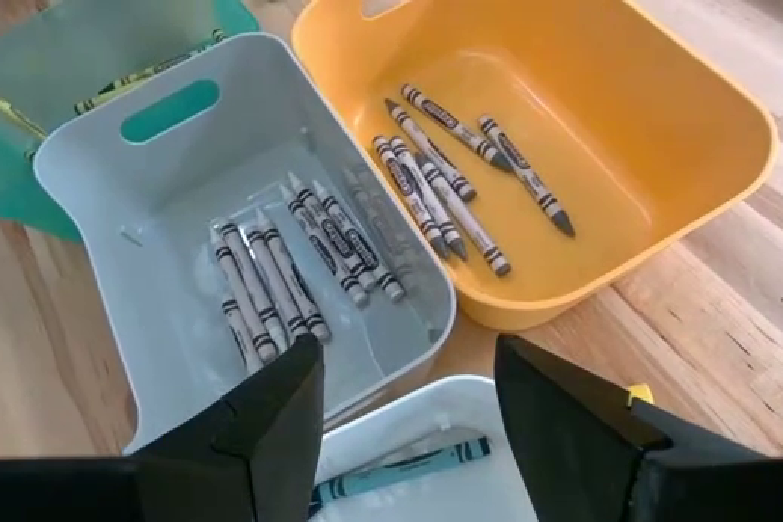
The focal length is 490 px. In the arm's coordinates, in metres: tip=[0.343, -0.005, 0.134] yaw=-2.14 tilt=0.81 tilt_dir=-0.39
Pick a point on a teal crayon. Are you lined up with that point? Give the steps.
Teal crayon: pixel (399, 468)
Where the gripper would land, going straight down: (444, 423)
Error right in the picture ≈ -0.023 m
Error up in the picture ≈ -0.016 m
Picture right, in the arm's axes = (cos(yaw), sin(yaw)) = (cos(-2.14), sin(-2.14)) = (-0.539, -0.842)
Picture up, in the arm's axes = (-sin(yaw), cos(yaw)) = (0.842, -0.539)
Move = error right · picture right + error up · picture up = -0.023 · (-0.539, -0.842) + (-0.016) · (0.842, -0.539) = (-0.001, 0.028) m
Target = tip + move = (0.343, -0.005) + (-0.001, 0.028) = (0.342, 0.023) m
Length of the move = √((-0.001)² + 0.028²) = 0.028 m
Lined up (within 0.02 m)? 0.028 ≥ 0.02, so no
